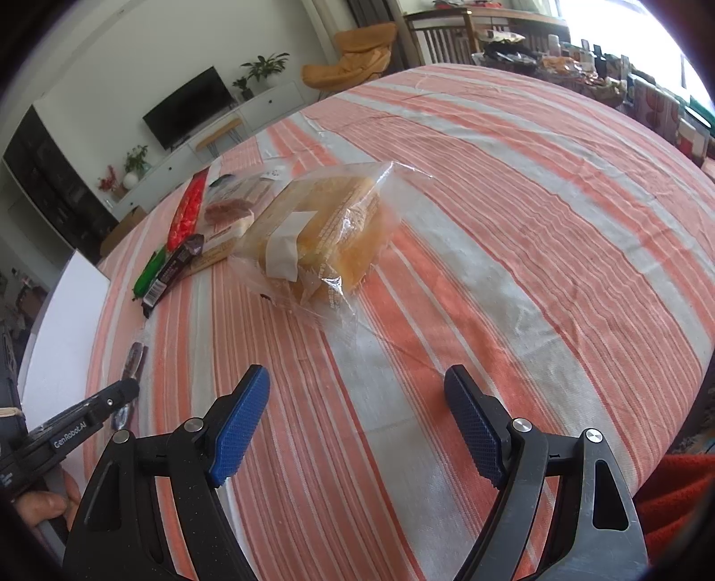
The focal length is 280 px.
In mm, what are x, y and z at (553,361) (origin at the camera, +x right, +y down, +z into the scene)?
(95, 31, 103)

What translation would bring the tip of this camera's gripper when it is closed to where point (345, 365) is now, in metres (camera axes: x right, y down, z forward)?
(-0.005, 0.000, 0.012)

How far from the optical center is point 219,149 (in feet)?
7.120

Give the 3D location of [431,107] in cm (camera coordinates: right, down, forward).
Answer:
(10.7, -25.9, 30.4)

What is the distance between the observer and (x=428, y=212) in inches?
7.31

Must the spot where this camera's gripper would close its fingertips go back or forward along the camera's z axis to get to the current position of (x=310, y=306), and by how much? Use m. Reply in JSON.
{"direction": "forward", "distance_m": 0.020}

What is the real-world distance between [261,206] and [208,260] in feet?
0.267

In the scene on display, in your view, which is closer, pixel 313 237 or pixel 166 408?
pixel 313 237

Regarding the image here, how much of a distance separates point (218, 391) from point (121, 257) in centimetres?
49.4

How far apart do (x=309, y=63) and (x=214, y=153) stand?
128.5cm

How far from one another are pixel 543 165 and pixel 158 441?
29.9 cm

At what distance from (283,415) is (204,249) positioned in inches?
7.29

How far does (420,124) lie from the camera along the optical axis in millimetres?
277

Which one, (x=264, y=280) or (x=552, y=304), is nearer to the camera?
(x=552, y=304)

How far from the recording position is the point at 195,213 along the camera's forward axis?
0.888ft

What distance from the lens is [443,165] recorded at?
0.699 feet

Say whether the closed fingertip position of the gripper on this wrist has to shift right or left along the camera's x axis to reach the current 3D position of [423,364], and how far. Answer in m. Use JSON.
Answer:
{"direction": "right", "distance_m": 0.033}

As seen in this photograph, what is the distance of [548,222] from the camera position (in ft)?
0.472

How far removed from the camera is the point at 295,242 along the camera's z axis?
13.2cm

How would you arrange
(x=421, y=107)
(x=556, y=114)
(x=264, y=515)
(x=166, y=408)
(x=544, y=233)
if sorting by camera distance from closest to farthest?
(x=264, y=515) < (x=544, y=233) < (x=166, y=408) < (x=556, y=114) < (x=421, y=107)

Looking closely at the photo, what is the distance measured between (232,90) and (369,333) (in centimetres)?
293.9

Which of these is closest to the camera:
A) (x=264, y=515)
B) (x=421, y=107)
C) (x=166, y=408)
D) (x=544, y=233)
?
(x=264, y=515)

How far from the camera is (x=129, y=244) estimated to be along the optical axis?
442mm

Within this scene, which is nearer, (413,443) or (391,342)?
(413,443)

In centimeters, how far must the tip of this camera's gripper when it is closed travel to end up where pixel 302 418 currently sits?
3.9

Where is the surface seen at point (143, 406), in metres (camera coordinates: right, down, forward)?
(-0.182, 0.096, 0.173)

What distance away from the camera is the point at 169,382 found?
0.177 m
